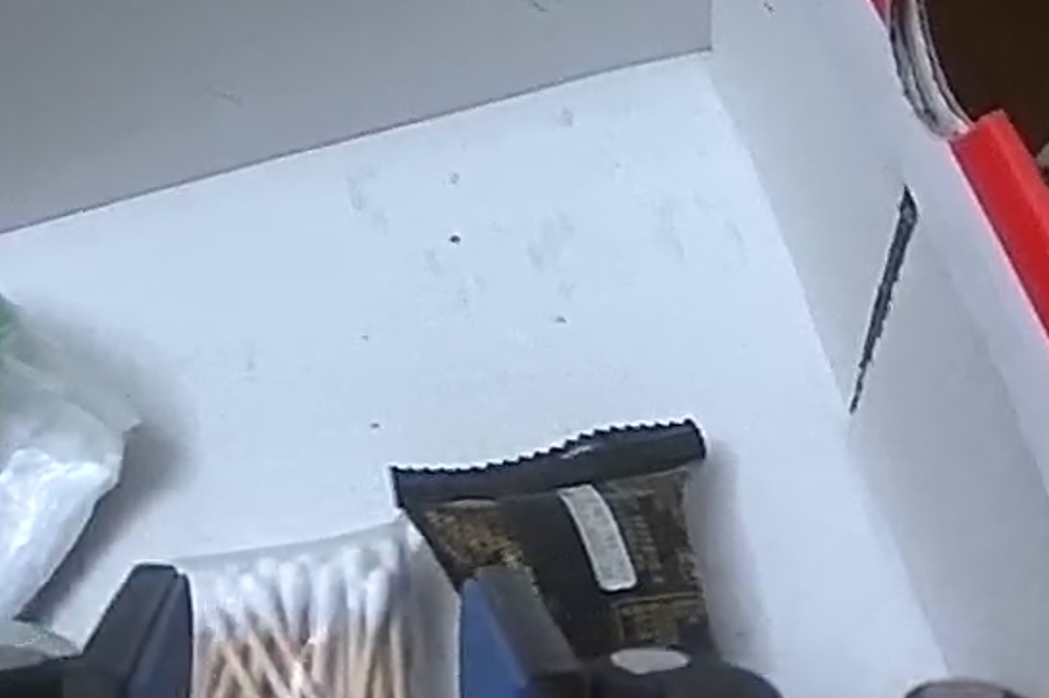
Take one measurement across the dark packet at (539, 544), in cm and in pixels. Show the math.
Physical span ≈ 4.4 cm
Edge pixels: (432, 550), (688, 538)
Span in the image = √((688 − 432)² + (550 − 538)²) = 256 px
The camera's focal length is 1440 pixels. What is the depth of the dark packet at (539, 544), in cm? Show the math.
Distance = focal length × physical span ÷ span in the image = 1440 × 4.4 ÷ 256 = 24.8 cm
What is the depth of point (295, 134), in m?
0.33
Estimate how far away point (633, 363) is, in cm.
28.9
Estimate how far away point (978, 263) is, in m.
0.18
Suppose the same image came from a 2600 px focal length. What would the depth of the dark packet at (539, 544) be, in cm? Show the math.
Distance = focal length × physical span ÷ span in the image = 2600 × 4.4 ÷ 256 = 44.7 cm
